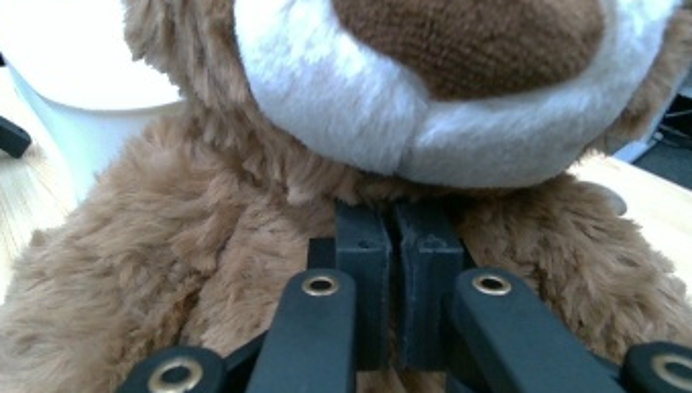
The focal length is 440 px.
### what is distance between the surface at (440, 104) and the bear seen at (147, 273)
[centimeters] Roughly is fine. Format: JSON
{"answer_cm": 7}

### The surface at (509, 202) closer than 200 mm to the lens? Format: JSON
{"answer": true}

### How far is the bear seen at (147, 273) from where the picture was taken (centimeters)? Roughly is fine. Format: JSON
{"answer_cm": 9}

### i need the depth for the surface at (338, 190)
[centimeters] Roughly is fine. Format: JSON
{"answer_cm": 9}

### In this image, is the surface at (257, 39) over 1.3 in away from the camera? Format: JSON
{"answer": true}

